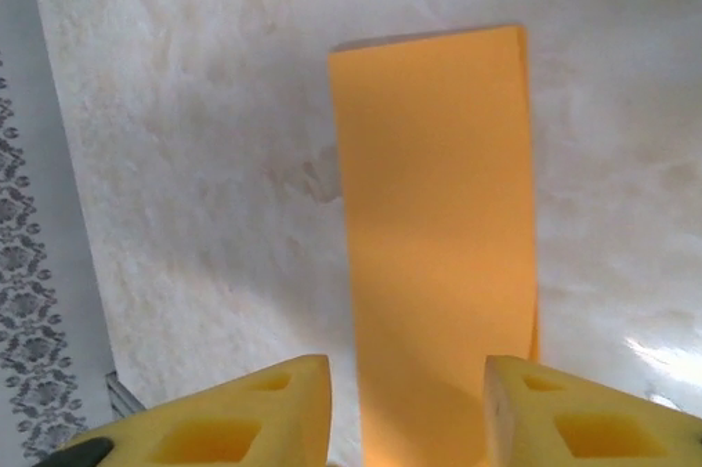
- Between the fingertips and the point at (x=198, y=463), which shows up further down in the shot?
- The point at (x=198, y=463)
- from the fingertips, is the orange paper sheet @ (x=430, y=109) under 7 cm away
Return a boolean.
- False
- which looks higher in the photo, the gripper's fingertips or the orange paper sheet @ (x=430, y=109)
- The orange paper sheet @ (x=430, y=109)
